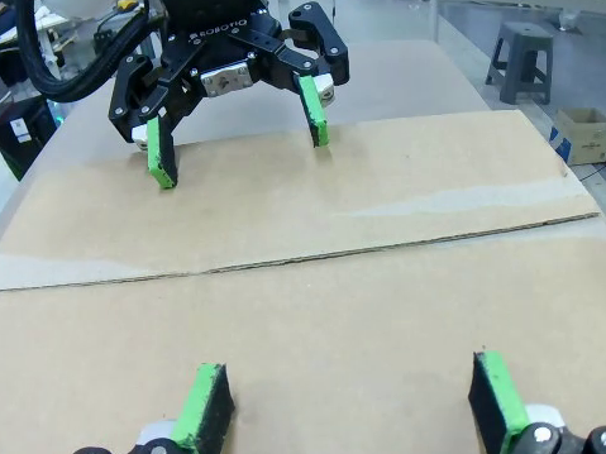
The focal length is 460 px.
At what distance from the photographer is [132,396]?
153 mm

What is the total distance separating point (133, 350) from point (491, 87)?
2.54 metres

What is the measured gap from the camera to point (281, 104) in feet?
1.82

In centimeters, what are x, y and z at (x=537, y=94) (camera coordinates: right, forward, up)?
(126.2, 220.6, 73.5)

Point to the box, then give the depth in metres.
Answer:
(305, 305), 0.185 metres

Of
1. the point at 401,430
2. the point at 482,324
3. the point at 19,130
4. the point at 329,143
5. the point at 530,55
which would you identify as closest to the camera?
the point at 401,430

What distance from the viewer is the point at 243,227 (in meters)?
0.23

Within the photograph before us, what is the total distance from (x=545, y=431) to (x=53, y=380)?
180 mm

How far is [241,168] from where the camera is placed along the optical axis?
0.26 metres

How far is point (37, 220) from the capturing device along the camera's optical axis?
24.8cm

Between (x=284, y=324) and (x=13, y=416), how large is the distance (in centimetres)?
12.4

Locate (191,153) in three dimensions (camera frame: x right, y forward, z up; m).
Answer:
(-0.070, 0.281, 0.046)

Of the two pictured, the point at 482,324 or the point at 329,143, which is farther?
the point at 329,143

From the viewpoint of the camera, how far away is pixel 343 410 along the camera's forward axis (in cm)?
14.7

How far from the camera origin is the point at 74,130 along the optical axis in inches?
23.02

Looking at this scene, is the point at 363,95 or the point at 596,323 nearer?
the point at 596,323

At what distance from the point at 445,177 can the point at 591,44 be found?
12.177 feet

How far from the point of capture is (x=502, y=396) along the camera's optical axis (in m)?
0.10
